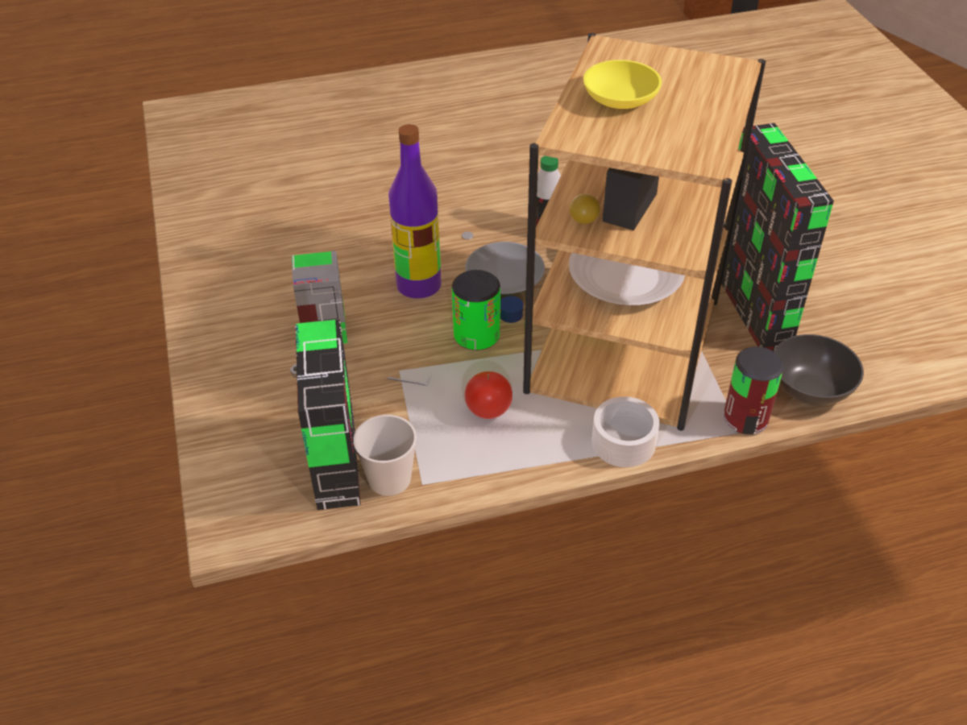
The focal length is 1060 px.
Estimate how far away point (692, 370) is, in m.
1.462
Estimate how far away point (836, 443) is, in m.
2.743
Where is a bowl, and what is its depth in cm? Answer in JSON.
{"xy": [819, 369], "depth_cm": 162.8}
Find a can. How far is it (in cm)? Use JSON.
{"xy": [476, 309], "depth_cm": 160.6}
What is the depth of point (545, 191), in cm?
178.6
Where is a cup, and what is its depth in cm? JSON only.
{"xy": [386, 446], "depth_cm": 149.2}
